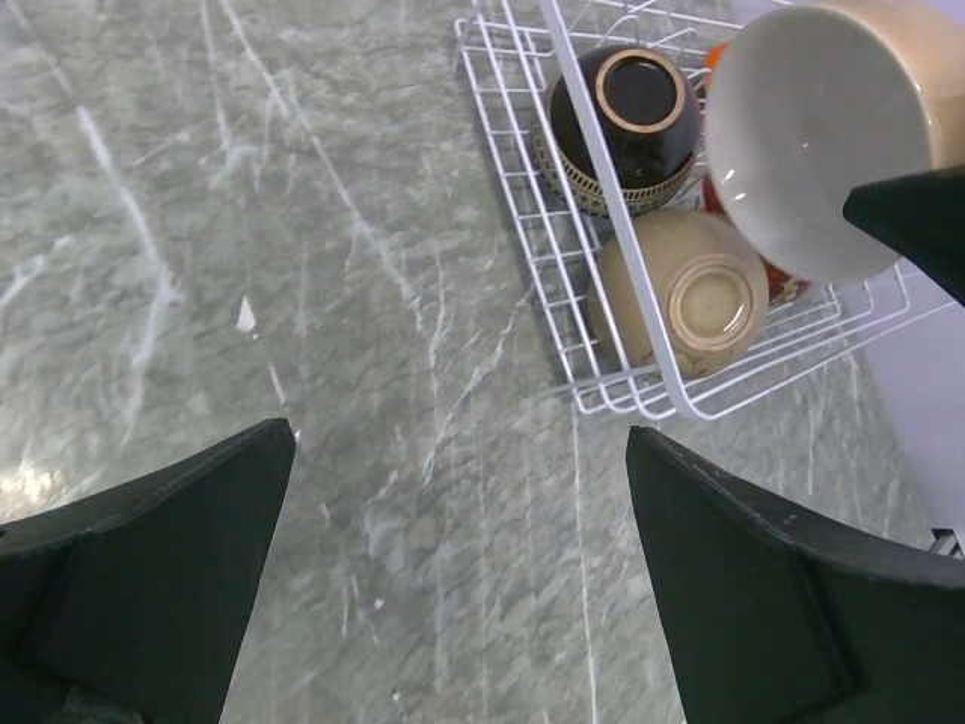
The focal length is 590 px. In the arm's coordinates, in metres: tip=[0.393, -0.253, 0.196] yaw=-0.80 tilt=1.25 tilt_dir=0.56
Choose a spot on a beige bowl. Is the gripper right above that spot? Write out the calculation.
Beige bowl: pixel (709, 275)
Going straight down, the gripper lands at: (282, 489)
Offset right in the image: about 0.190 m
Offset up in the image: about 0.119 m
Image right, in the arm's axes = (cos(yaw), sin(yaw)) = (cos(-0.80), sin(-0.80)) = (0.697, -0.717)
Image up, in the arm's axes = (-sin(yaw), cos(yaw)) = (0.717, 0.697)
Move = offset right * image right + offset up * image up = 0.190 * (0.697, -0.717) + 0.119 * (0.717, 0.697) = (0.218, -0.053) m
Goal = tip + move = (0.393, -0.253) + (0.218, -0.053) = (0.611, -0.306) m
Distance to move = sqrt(0.218^2 + (-0.053)^2) = 0.224 m
Lined up (within 0.02 m)? 0.224 >= 0.02, so no
